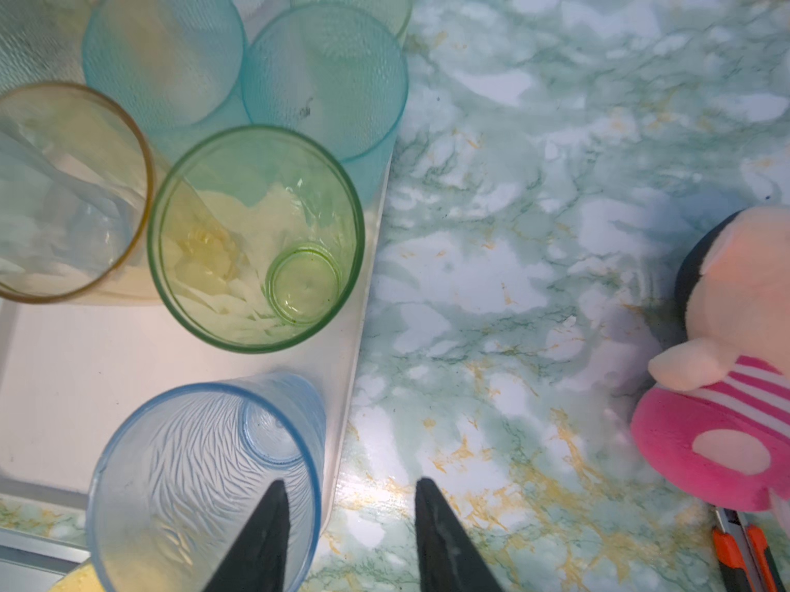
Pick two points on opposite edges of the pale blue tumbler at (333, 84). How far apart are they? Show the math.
Real size ≈ 8.1 cm
Edge pixels: (261, 31), (397, 131)
Apparent size = √((397 − 261)² + (131 − 31)²) = 169 px
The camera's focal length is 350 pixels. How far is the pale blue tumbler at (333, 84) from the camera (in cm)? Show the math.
Distance = focal length × real size / apparent size = 350 × 8.1 / 169 = 16.8 cm
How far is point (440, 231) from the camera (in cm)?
27.7
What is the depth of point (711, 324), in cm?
22.4
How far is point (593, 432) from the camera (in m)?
0.263
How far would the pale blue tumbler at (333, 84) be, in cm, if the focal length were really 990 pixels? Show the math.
Distance = focal length × real size / apparent size = 990 × 8.1 / 169 = 47.4 cm
